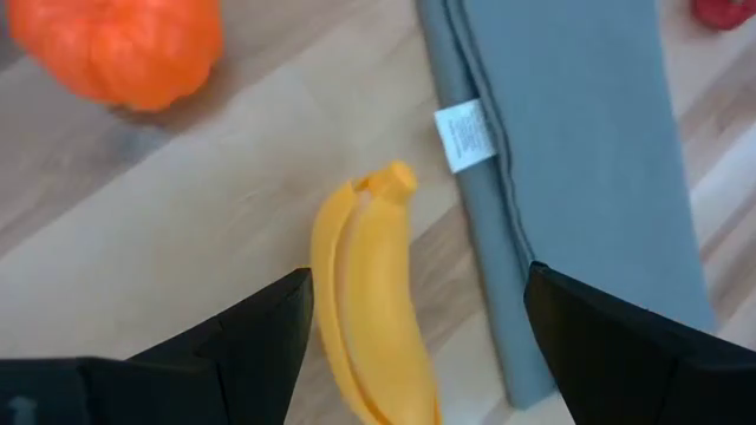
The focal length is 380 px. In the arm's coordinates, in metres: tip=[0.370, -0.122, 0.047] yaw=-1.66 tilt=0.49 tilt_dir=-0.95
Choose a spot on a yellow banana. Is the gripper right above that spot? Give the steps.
Yellow banana: pixel (372, 308)
Where the gripper would land: (393, 273)
Error right in the picture ≈ -0.007 m
Error up in the picture ≈ -0.012 m
Picture right, in the arm's axes = (cos(yaw), sin(yaw)) = (cos(-1.66), sin(-1.66)) = (-0.089, -0.996)
Picture up, in the arm's axes = (-sin(yaw), cos(yaw)) = (0.996, -0.089)
Move = error right * picture right + error up * picture up = -0.007 * (-0.089, -0.996) + (-0.012) * (0.996, -0.089) = (-0.011, 0.008) m
New position = tip + move = (0.370, -0.122) + (-0.011, 0.008) = (0.359, -0.114) m
Length of the move = sqrt((-0.011)^2 + 0.008^2) = 0.014 m
Lined up (within 0.02 m)? 0.014 < 0.02, so yes
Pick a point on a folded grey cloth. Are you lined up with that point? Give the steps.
Folded grey cloth: pixel (567, 177)
Where the gripper would land: (393, 273)
Error right in the picture ≈ 0.096 m
Error up in the picture ≈ 0.034 m
Picture right, in the arm's axes = (cos(yaw), sin(yaw)) = (cos(-1.66), sin(-1.66)) = (-0.089, -0.996)
Picture up, in the arm's axes = (-sin(yaw), cos(yaw)) = (0.996, -0.089)
Move = error right * picture right + error up * picture up = 0.096 * (-0.089, -0.996) + 0.034 * (0.996, -0.089) = (0.025, -0.099) m
New position = tip + move = (0.370, -0.122) + (0.025, -0.099) = (0.395, -0.221) m
Length of the move = sqrt(0.025^2 + (-0.099)^2) = 0.102 m
Lined up (within 0.02 m)? 0.102 >= 0.02, so no
